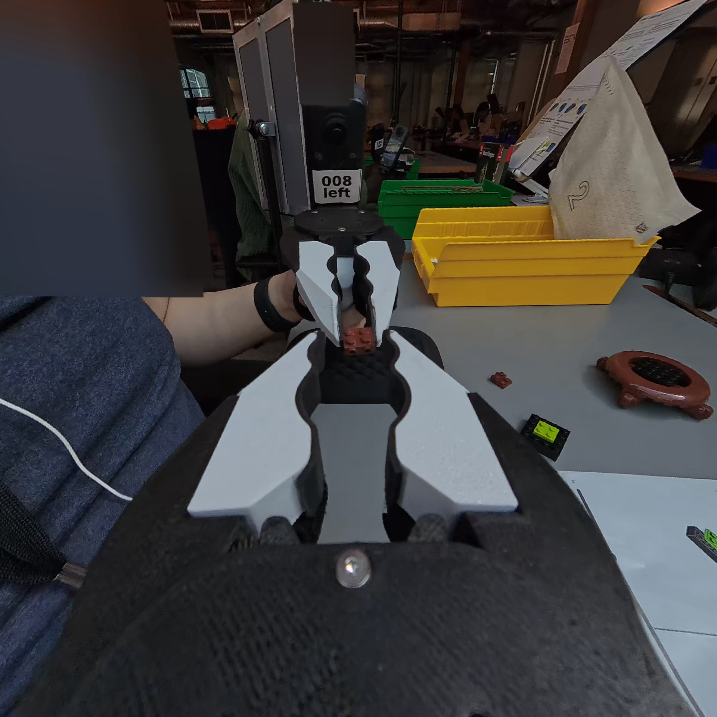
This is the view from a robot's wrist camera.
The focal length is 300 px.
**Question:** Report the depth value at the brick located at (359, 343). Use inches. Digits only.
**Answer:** 6.1

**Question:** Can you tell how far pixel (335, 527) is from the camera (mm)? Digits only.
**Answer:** 215

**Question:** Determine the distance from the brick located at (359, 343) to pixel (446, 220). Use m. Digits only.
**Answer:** 0.519

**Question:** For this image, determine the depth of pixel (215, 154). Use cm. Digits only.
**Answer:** 106.5

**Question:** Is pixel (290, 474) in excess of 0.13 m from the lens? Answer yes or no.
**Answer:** no

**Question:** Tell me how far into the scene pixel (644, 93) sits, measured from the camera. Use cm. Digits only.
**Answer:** 431.8

